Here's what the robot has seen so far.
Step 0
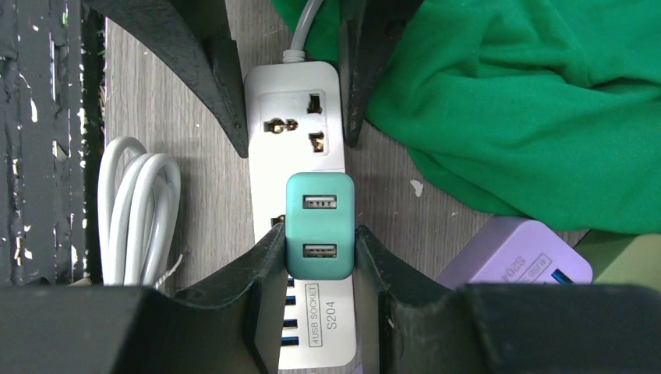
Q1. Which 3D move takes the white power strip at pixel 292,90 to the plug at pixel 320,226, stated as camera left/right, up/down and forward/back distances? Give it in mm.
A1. 15 mm to the right, 64 mm down, 46 mm back

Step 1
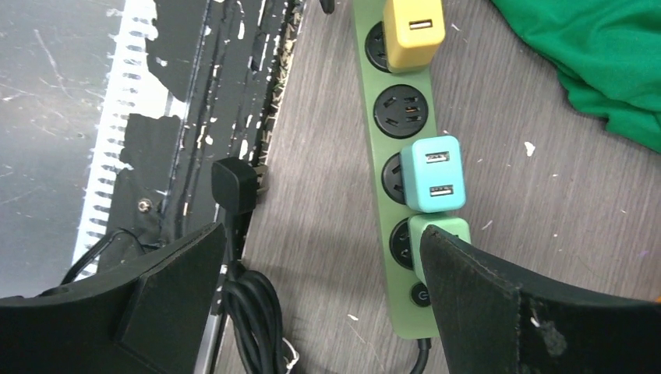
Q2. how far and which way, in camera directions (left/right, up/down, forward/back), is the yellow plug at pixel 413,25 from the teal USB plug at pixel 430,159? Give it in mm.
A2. 8 mm to the left, 72 mm up, 0 mm back

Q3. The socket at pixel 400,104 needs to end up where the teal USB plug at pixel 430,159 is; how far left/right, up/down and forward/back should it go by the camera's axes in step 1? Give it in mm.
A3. 6 mm to the right, 41 mm down, 45 mm back

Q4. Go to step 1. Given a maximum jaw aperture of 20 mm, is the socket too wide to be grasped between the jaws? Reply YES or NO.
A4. YES

